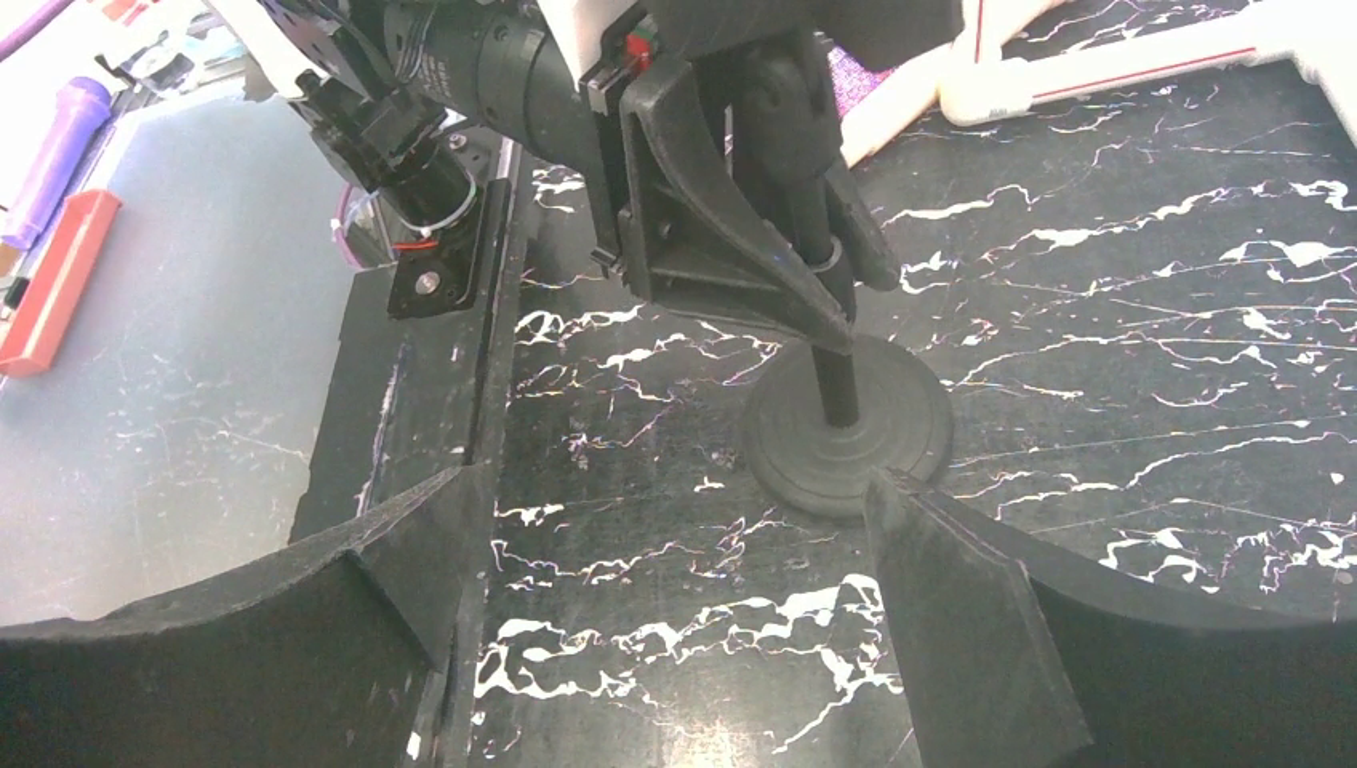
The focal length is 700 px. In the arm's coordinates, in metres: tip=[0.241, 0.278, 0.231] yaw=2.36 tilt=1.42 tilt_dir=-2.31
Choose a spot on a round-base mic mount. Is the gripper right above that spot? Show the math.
Round-base mic mount: at (848, 437)
Spot straight below the gripper: (789, 655)
Error right in the picture: about 0.042 m
Error up in the picture: about 0.104 m
Picture right, in the arm's axes = (cos(yaw), sin(yaw)) = (cos(2.36), sin(2.36)) = (-0.710, 0.704)
Picture up, in the arm's axes = (-sin(yaw), cos(yaw)) = (-0.704, -0.710)
Move = error right * picture right + error up * picture up = 0.042 * (-0.710, 0.704) + 0.104 * (-0.704, -0.710) = (-0.103, -0.044) m
New position = tip + move = (0.241, 0.278) + (-0.103, -0.044) = (0.138, 0.234) m
Distance to move = sqrt((-0.103)^2 + (-0.044)^2) = 0.112 m
Lined up (within 0.02 m)? 0.112 >= 0.02, so no
